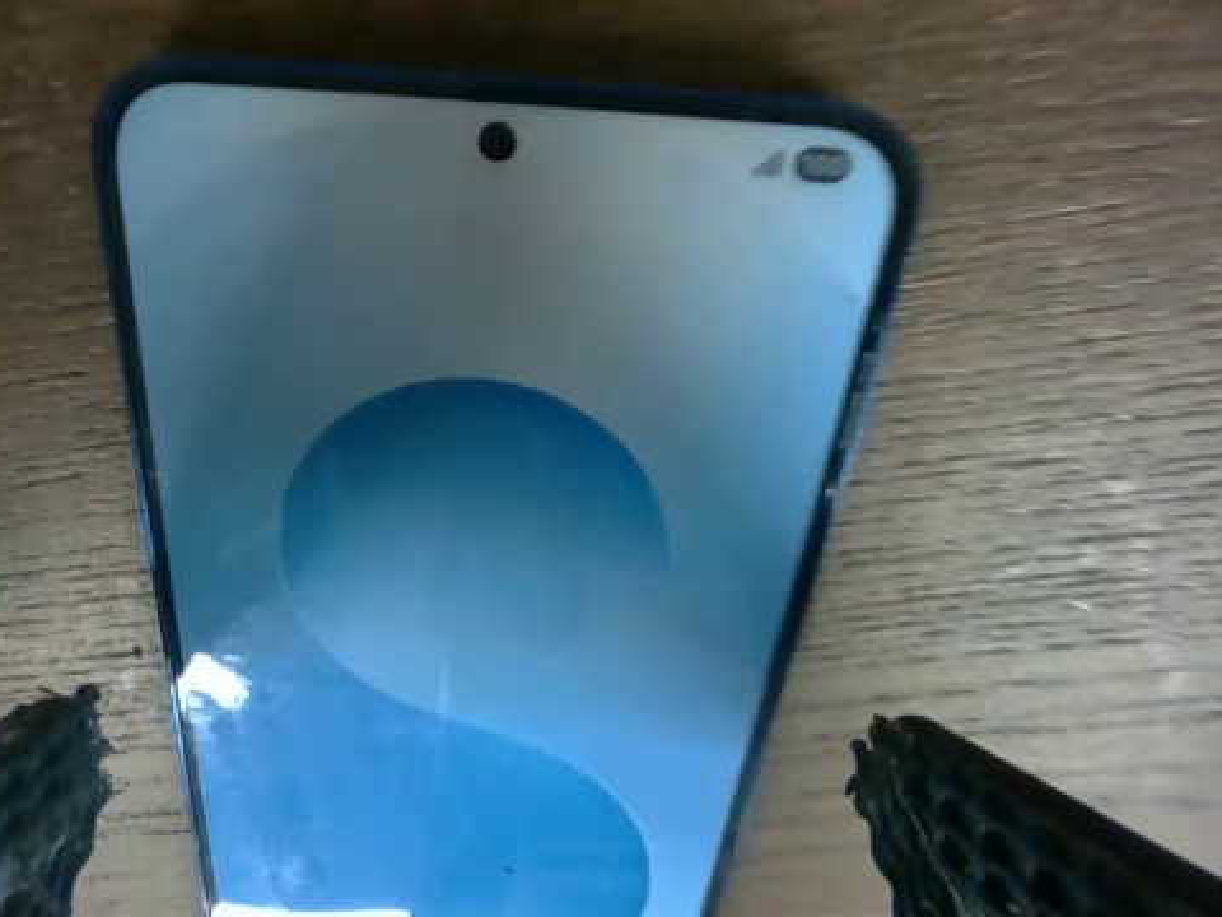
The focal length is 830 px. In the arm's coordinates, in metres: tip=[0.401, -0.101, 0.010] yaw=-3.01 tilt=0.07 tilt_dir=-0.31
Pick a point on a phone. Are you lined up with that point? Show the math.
Phone: at (505, 296)
Where the gripper would land: (499, 670)
Gap right in the image ≈ 0.000 m
Gap up in the image ≈ 0.049 m
Image right, in the arm's axes = (cos(yaw), sin(yaw)) = (cos(-3.01), sin(-3.01)) = (-0.991, -0.131)
Image up, in the arm's axes = (-sin(yaw), cos(yaw)) = (0.131, -0.991)
Move = gap right × image right + gap up × image up = 0.000 × (-0.991, -0.131) + 0.049 × (0.131, -0.991) = (0.006, -0.049) m
New position = tip + move = (0.401, -0.101) + (0.006, -0.049) = (0.407, -0.150) m
Length of the move = √(0.006² + (-0.049)²) = 0.049 m
Lined up (within 0.02 m)? 0.049 ≥ 0.02, so no
